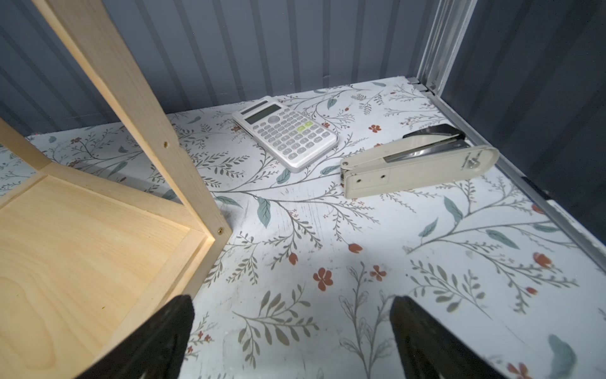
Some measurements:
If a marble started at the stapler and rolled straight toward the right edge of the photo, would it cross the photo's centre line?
no
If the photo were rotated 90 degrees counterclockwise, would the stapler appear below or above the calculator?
above
